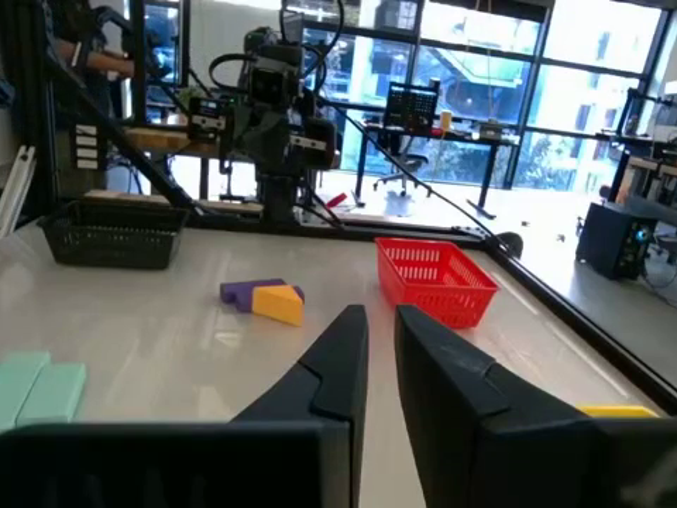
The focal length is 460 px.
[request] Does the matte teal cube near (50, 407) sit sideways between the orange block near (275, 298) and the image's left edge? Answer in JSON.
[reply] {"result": "yes"}
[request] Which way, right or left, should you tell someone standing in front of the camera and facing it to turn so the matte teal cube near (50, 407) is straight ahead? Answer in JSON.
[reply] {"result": "right"}
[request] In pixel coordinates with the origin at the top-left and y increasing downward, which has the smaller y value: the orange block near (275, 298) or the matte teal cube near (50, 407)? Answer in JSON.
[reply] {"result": "the orange block"}
